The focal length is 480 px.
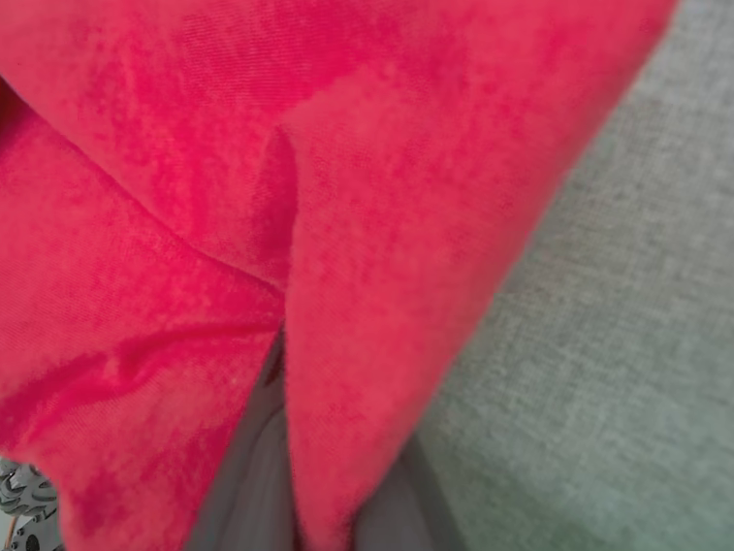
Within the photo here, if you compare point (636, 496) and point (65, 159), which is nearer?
point (636, 496)

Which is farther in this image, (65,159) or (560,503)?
(65,159)

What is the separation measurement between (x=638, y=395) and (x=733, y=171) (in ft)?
0.107

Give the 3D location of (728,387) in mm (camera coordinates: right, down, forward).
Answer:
(48, 15, 68)

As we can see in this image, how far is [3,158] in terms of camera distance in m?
0.121

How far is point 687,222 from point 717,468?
0.109ft

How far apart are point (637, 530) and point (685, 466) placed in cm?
1.2

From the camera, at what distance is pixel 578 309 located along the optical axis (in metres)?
0.076

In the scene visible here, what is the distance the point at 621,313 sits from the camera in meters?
0.073

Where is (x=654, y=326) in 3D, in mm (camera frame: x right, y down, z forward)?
(40, 7, 72)

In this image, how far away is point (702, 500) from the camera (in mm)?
70

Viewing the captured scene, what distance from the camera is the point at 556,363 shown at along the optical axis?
0.253ft

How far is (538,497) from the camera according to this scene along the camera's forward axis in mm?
79

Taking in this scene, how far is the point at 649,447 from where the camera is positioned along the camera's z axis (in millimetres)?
72

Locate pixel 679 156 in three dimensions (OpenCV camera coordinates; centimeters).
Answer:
(4.3, -1.6, 7.0)

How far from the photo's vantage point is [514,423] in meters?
0.080

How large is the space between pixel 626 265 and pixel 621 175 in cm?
1.3

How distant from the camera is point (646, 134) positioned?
7.2 cm

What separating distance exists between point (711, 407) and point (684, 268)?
1.9 centimetres
